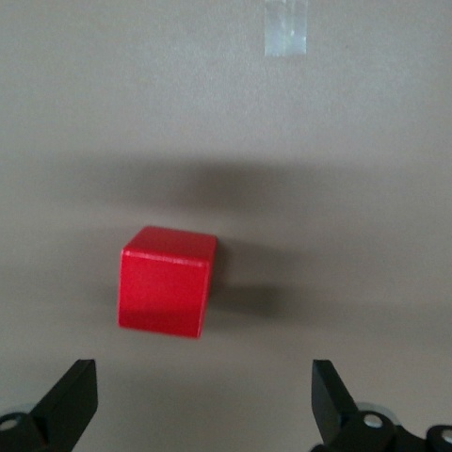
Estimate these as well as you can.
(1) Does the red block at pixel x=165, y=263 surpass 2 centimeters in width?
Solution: yes
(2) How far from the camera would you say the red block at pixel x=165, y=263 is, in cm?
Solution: About 20 centimeters from the camera.
